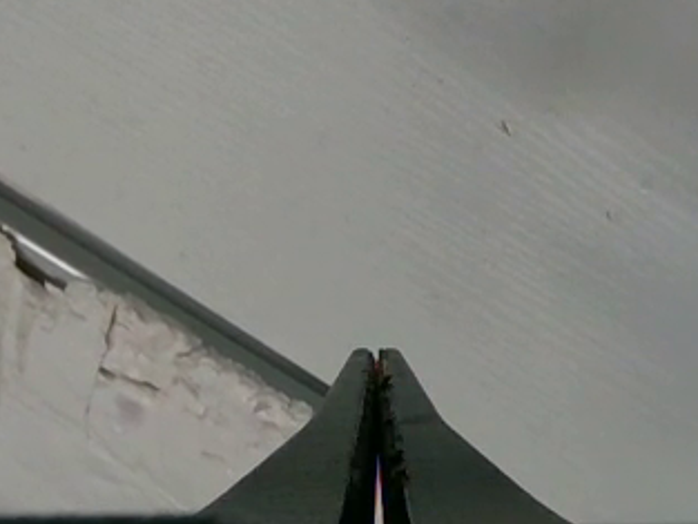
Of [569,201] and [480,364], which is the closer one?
[569,201]

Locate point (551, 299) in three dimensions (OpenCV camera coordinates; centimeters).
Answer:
(5.2, 1.0, 22.2)

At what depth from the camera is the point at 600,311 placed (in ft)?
0.716

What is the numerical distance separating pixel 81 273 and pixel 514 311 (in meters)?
0.142

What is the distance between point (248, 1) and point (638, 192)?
0.100 m

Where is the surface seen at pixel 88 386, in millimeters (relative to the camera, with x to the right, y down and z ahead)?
(-94, 45, 321)

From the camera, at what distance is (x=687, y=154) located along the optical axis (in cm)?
18.4

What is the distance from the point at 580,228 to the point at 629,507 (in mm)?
99

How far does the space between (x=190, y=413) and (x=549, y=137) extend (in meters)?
0.168

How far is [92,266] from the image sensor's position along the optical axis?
286 millimetres

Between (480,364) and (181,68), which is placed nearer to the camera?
(181,68)

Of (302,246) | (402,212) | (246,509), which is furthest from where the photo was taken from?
(302,246)

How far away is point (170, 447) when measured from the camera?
0.324 meters

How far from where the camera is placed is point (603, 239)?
0.674 ft

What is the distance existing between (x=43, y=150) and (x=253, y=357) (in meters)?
0.090

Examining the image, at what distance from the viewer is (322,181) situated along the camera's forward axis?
230mm

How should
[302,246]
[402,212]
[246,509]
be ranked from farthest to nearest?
[302,246], [402,212], [246,509]

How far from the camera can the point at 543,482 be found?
0.874 feet

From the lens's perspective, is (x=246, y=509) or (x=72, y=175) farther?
(x=72, y=175)

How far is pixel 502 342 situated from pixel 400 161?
2.33 inches

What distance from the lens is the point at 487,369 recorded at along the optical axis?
246 millimetres

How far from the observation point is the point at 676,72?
0.571 feet

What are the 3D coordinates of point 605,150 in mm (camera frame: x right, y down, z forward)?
(57, -25, 191)
